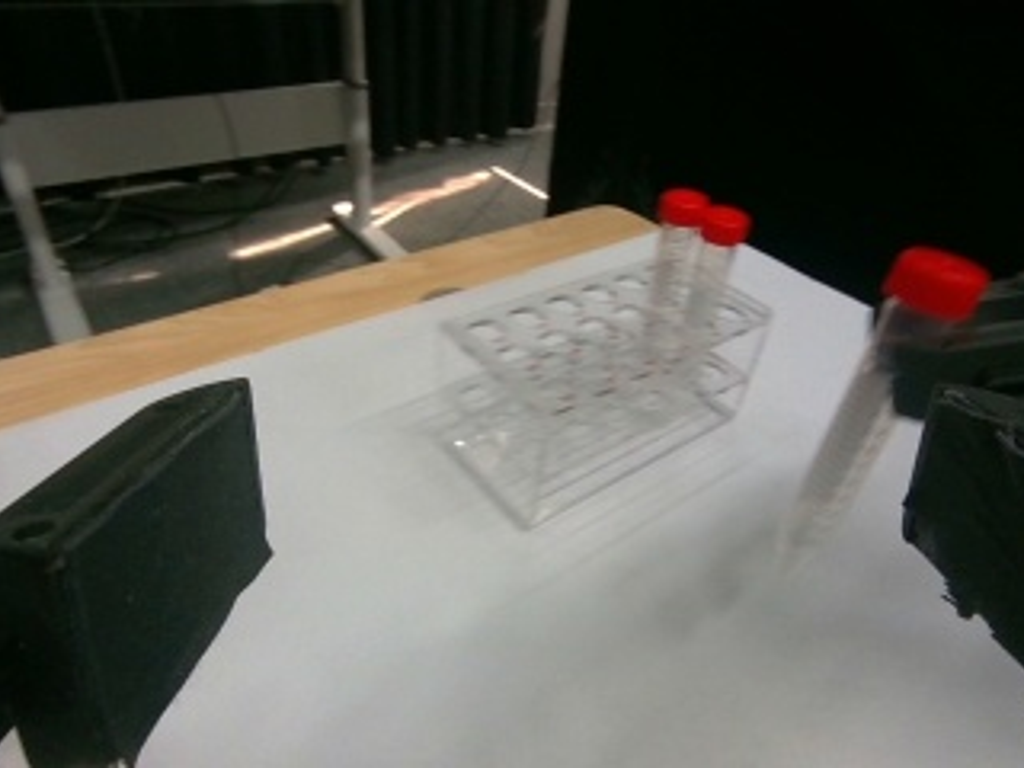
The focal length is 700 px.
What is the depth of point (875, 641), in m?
0.291
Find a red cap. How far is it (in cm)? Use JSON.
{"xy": [936, 280], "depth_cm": 17.1}
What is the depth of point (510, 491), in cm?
34.0
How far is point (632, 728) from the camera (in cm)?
25.3
